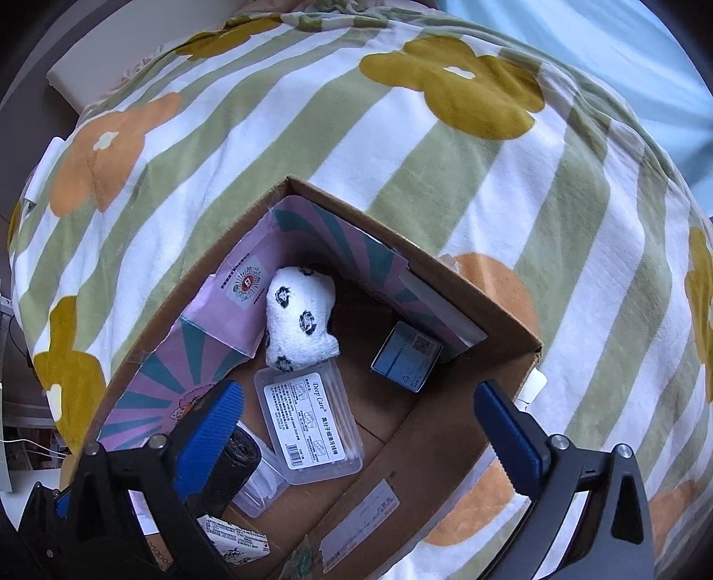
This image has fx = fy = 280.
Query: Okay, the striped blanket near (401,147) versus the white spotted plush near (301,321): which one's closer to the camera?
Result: The white spotted plush
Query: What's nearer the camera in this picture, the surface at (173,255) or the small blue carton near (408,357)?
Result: The small blue carton near (408,357)
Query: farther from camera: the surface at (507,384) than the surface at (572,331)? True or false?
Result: False
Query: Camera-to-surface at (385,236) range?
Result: 12.9 cm
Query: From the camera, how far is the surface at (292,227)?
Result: 16.8 cm
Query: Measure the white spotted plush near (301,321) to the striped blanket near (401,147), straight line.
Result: 19.2 cm
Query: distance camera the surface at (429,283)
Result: 13.4 cm
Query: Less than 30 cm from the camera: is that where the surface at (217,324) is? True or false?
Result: True
